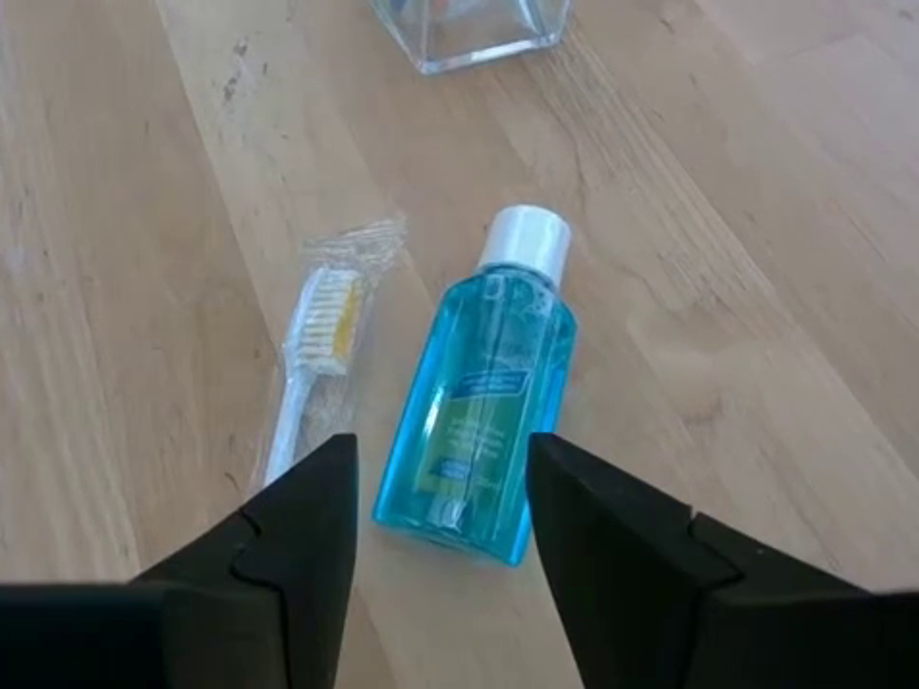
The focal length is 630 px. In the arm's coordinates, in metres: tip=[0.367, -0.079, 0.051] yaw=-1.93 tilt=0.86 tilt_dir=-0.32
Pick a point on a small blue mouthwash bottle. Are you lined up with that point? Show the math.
Small blue mouthwash bottle: pixel (470, 410)
Where the gripper would land if lowered straight down: (436, 501)
Offset right in the image ≈ 0.008 m
Offset up in the image ≈ 0.020 m
Image right, in the arm's axes = (cos(yaw), sin(yaw)) = (cos(-1.93), sin(-1.93)) = (-0.352, -0.936)
Image up, in the arm's axes = (-sin(yaw), cos(yaw)) = (0.936, -0.352)
Move = offset right × image right + offset up × image up = 0.008 × (-0.352, -0.936) + 0.020 × (0.936, -0.352) = (0.016, -0.015) m
Target = tip + move = (0.367, -0.079) + (0.016, -0.015) = (0.383, -0.094) m
Length of the move = √(0.016² + (-0.015)²) = 0.022 m
Lined up (within 0.02 m)? 0.022 ≥ 0.02, so no
